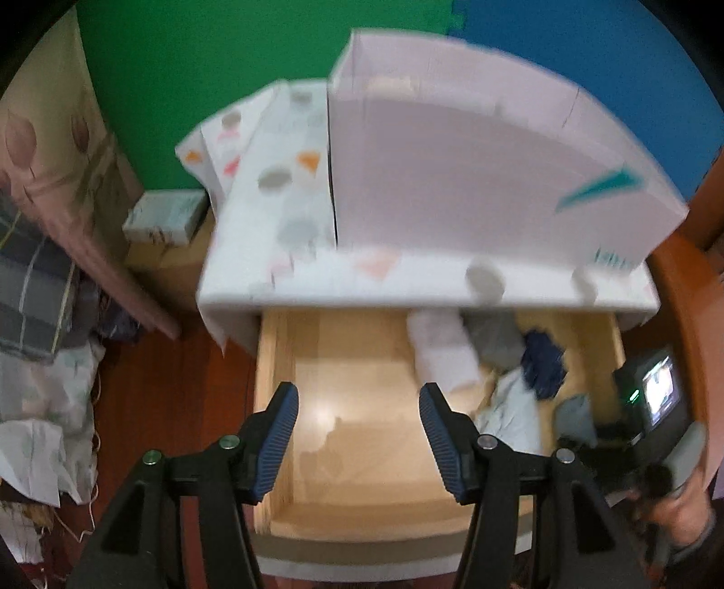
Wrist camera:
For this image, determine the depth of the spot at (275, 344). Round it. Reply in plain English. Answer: Relative to the camera, the spot at (275, 344) sits at a depth of 9 in.
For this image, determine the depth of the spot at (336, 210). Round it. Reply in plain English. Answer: Relative to the camera, the spot at (336, 210) sits at a depth of 6 in.
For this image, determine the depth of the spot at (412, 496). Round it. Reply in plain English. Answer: Relative to the camera, the spot at (412, 496) sits at a depth of 9 in.
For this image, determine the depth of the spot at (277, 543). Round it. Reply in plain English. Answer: Relative to the camera, the spot at (277, 543) sits at a depth of 6 in.
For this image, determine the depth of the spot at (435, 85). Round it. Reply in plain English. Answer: Relative to the camera, the spot at (435, 85) sits at a depth of 9 in.
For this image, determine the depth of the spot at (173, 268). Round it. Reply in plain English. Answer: Relative to the camera, the spot at (173, 268) sits at a depth of 18 in.
